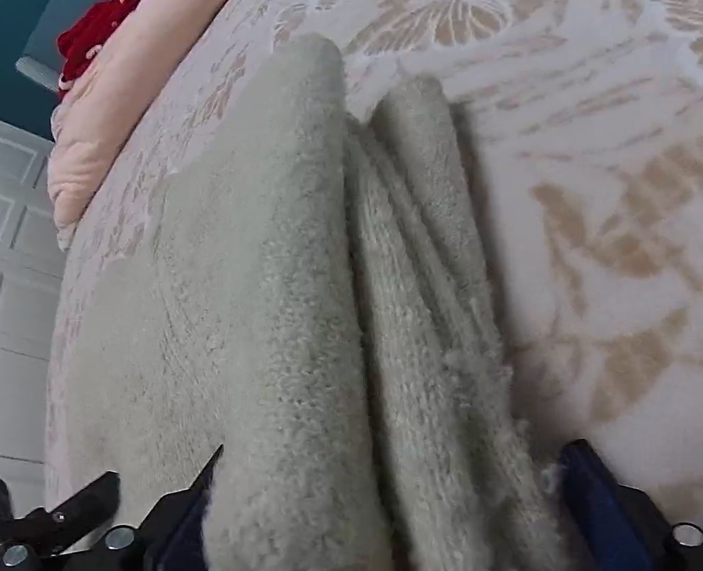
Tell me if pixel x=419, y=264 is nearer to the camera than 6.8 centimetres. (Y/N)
N
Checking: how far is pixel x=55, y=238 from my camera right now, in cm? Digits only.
158.7
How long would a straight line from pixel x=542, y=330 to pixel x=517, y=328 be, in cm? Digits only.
0.8
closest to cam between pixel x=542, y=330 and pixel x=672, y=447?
pixel x=672, y=447
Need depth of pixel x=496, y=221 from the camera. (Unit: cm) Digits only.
13.0
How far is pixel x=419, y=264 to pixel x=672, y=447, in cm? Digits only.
7.9
